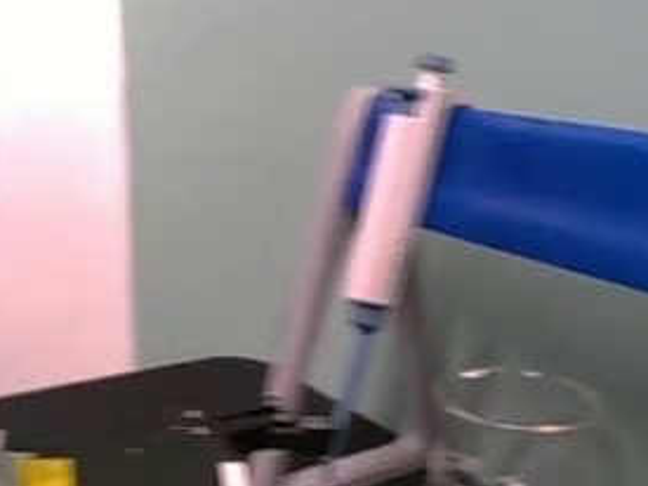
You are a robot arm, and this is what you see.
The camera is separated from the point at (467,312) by 66.1 centimeters.
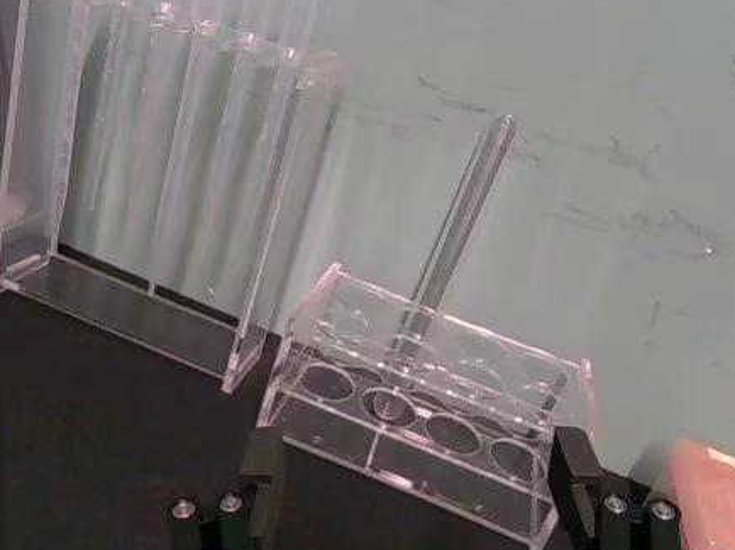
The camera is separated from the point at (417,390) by 39.8 centimeters.
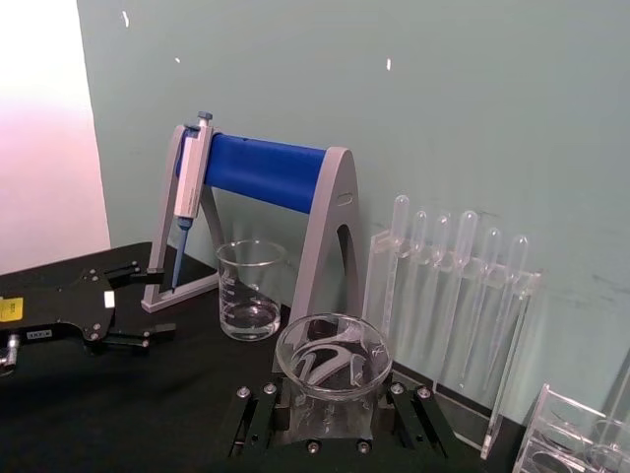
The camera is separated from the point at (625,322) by 33.3 centimeters.
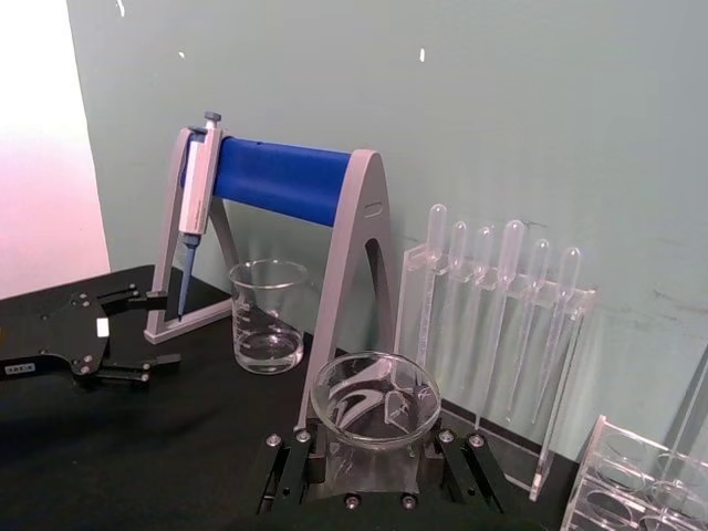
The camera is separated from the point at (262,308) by 49.0 centimeters.
